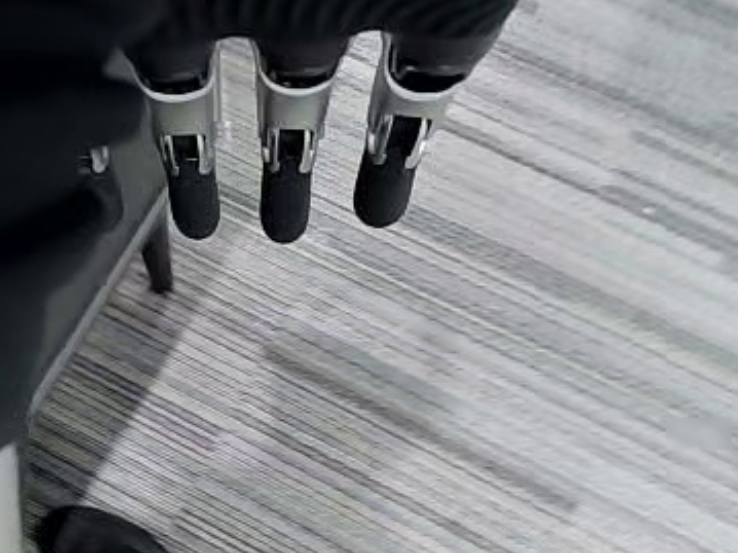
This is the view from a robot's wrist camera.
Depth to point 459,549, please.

0.583 metres.

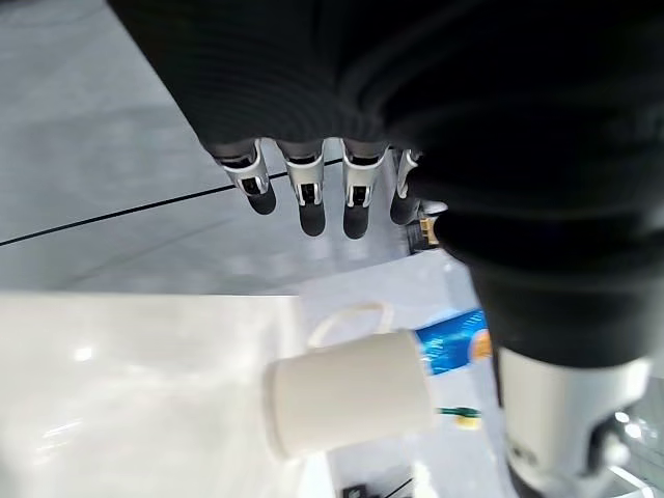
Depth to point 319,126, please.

0.072 metres.

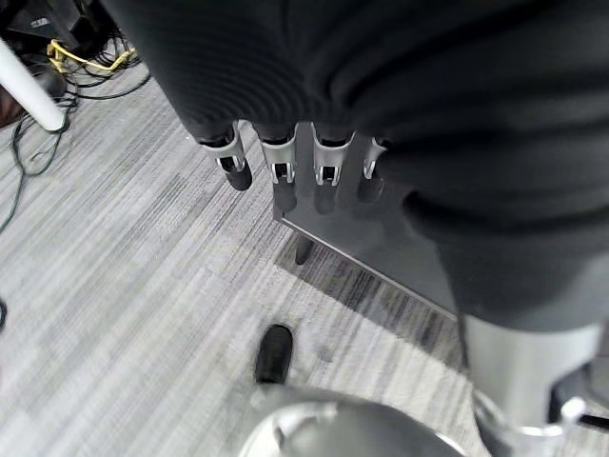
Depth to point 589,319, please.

0.071 metres.

